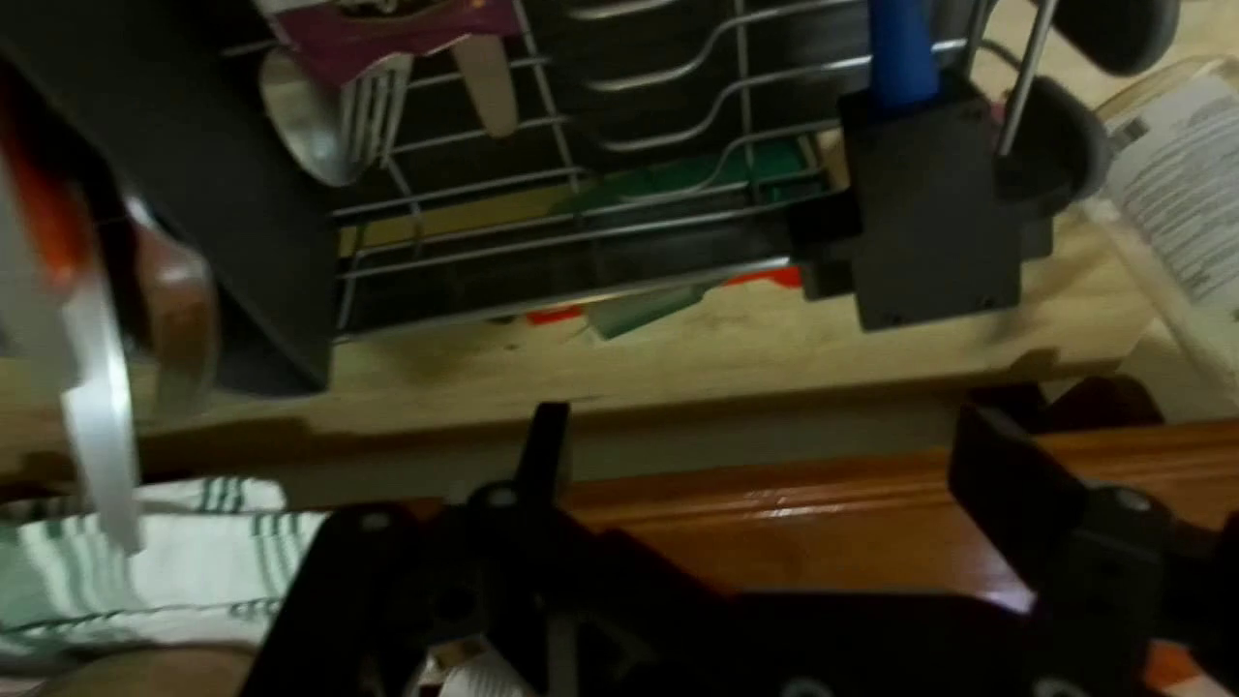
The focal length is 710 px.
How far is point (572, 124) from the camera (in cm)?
34.2
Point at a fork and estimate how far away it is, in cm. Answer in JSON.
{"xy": [372, 95], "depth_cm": 30.3}
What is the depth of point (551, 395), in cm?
60.0
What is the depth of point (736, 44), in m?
0.318
